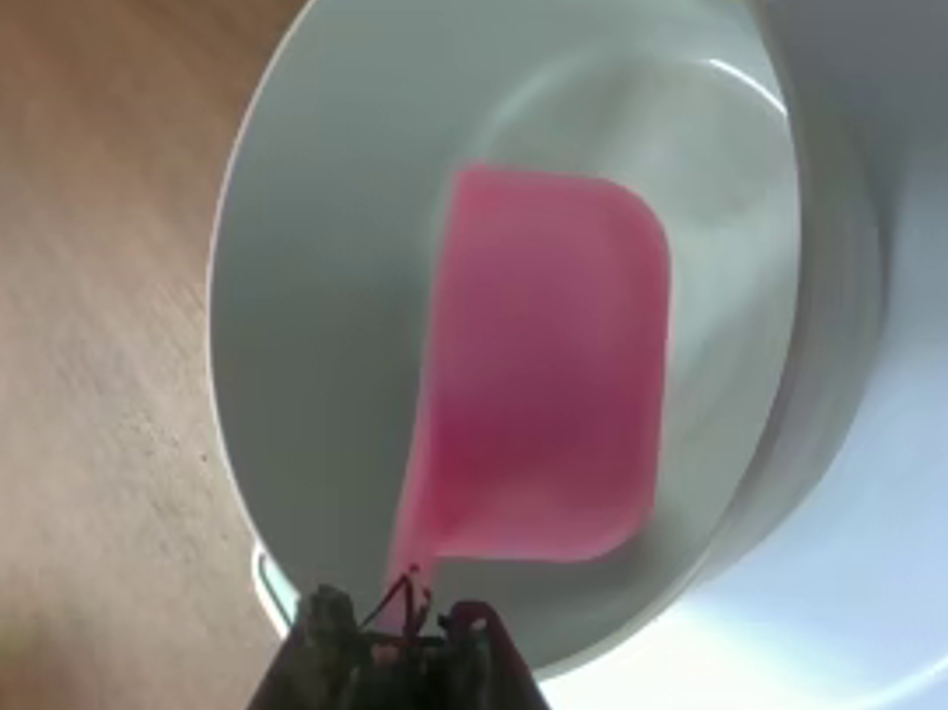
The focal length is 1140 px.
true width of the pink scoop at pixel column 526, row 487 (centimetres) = 2.9
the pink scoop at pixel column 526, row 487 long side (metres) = 0.048
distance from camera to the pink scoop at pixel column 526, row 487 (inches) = 5.3
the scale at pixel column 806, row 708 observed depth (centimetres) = 17.3
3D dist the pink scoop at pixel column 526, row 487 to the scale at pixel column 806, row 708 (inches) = 2.9
